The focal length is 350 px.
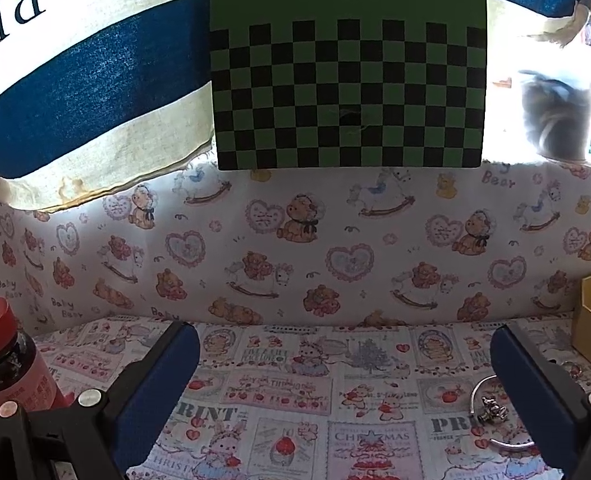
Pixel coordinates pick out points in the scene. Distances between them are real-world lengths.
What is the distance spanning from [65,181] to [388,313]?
0.276m

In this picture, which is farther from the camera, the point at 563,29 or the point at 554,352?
the point at 554,352

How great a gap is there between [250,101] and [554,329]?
1.006 ft

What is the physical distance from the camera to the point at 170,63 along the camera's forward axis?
186 millimetres

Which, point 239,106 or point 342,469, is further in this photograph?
point 239,106

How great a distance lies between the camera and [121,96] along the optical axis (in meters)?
0.185

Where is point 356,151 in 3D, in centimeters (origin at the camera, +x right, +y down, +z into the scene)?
(3.7, -5.4, 20.4)

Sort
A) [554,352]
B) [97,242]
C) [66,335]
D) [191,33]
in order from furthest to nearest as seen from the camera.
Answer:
[66,335] → [97,242] → [554,352] → [191,33]

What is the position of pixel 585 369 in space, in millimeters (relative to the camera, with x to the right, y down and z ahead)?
(220, 107, 183)

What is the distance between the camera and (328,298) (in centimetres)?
27.5

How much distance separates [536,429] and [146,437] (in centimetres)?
10.0

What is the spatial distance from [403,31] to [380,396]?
23.0 cm

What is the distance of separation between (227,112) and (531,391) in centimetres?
20.8

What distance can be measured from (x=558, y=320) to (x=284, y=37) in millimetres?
322

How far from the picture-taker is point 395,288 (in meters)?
0.267

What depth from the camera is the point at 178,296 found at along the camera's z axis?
0.292 metres

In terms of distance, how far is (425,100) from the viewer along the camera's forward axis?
184 mm

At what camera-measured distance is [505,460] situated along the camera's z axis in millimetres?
140

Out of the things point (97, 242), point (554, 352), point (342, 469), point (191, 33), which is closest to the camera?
point (342, 469)

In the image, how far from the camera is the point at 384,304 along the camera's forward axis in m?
0.274

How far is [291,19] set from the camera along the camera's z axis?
172mm

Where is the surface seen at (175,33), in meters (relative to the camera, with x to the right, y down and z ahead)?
(-0.079, -0.126, 0.178)

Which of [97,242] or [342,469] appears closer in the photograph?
[342,469]
